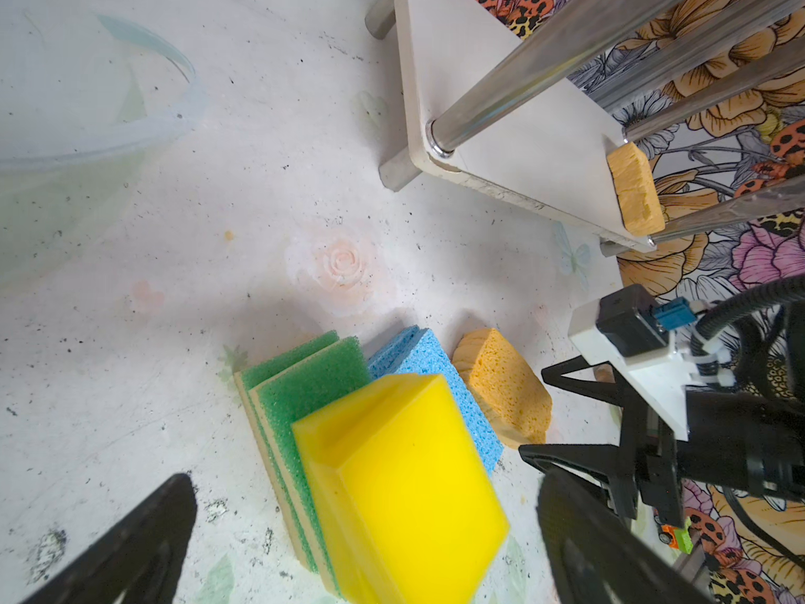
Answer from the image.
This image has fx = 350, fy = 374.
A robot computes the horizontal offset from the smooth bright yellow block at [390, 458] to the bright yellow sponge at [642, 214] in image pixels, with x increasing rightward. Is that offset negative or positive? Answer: positive
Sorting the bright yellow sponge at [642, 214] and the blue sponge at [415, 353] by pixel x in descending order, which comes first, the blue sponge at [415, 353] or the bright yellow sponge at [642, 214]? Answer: the bright yellow sponge
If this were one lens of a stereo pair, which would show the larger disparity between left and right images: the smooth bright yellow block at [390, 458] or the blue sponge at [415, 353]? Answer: the smooth bright yellow block
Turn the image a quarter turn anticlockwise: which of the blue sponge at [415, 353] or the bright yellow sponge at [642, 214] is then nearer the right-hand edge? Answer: the blue sponge
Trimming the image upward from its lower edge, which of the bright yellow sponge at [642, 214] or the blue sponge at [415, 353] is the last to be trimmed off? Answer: the bright yellow sponge
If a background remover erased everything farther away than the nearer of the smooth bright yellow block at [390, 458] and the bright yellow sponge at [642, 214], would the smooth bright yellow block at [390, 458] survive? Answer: yes
